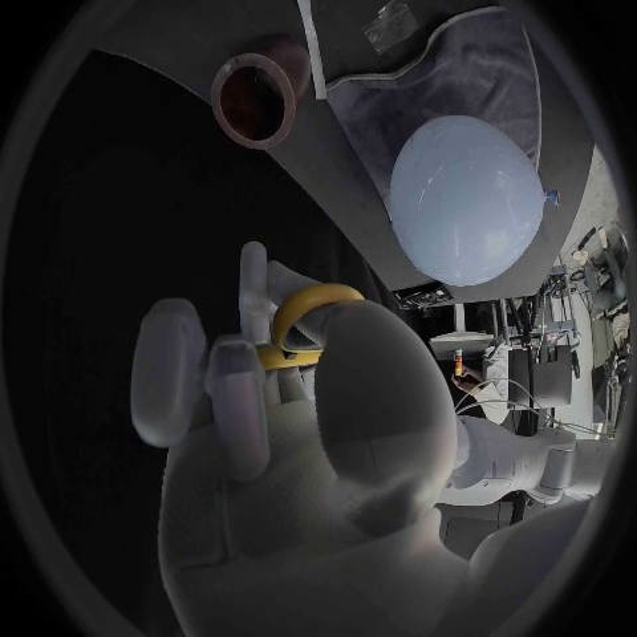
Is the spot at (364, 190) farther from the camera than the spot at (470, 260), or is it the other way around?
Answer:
spot at (364, 190)
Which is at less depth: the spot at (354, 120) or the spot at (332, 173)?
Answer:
spot at (354, 120)
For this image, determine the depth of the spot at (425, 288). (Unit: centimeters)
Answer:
57
